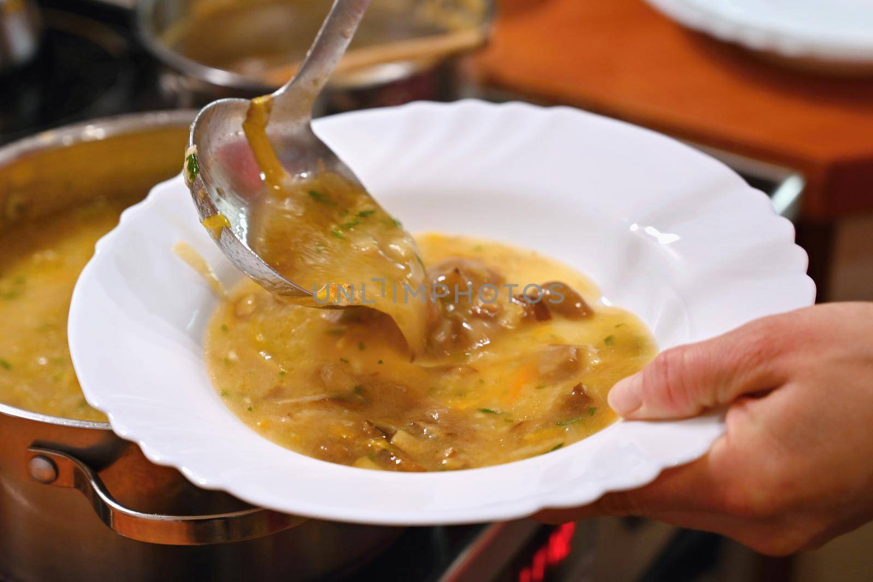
Tell me how far into the scene the mushroom piece @ (565, 300) sits, measured from the camera. Report lengths in millimetres. Number only.
499
